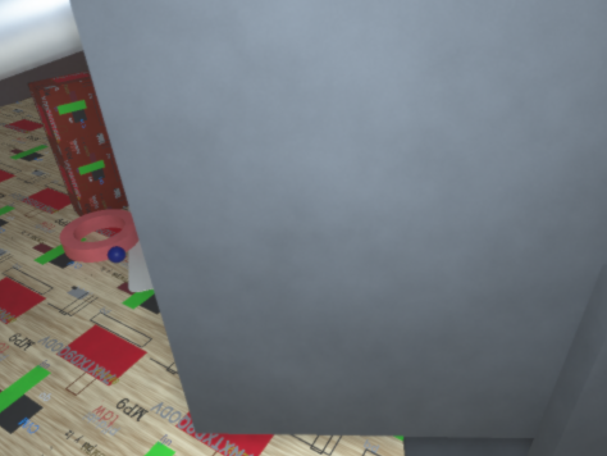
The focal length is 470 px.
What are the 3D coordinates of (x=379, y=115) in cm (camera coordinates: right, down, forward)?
(3.5, -5.1, 21.4)

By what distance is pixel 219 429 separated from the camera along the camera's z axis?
361 mm

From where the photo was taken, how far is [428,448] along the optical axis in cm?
44.9

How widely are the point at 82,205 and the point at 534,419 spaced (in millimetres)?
745

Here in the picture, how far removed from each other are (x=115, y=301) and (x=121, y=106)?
499 millimetres

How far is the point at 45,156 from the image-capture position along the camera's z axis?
1.068 metres

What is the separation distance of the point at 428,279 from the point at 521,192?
0.231 feet

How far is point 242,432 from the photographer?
14.22 inches

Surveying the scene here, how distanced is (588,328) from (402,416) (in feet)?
0.469

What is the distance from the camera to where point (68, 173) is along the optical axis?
0.783 m

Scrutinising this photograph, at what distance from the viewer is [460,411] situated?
0.331m

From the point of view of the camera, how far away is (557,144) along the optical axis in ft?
0.704

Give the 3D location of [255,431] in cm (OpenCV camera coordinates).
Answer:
(-3.5, 15.3, 35.9)

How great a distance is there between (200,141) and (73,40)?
0.423 feet

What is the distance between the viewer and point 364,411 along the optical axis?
1.109ft

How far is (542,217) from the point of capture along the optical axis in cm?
23.7

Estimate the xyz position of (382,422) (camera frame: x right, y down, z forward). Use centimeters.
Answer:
(5.8, 14.2, 34.3)
